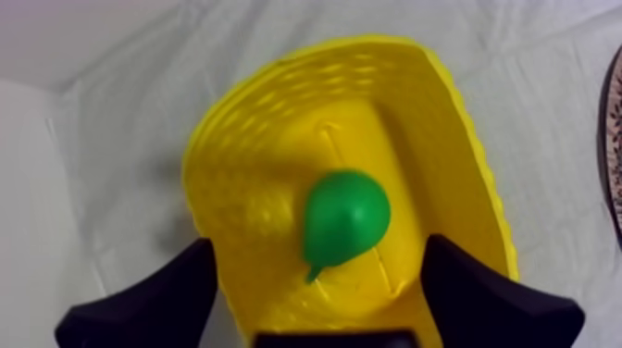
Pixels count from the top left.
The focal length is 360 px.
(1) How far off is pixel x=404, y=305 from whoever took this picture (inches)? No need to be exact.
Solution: Depth: 12in.
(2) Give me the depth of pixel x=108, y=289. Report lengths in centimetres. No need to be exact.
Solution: Its depth is about 40cm.
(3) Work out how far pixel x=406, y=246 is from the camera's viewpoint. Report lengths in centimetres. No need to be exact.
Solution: I'd estimate 32cm.
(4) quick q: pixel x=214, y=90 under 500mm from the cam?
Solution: Yes.
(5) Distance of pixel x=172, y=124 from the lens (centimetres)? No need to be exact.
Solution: Approximately 38cm.
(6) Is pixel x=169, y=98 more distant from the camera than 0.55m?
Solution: No.
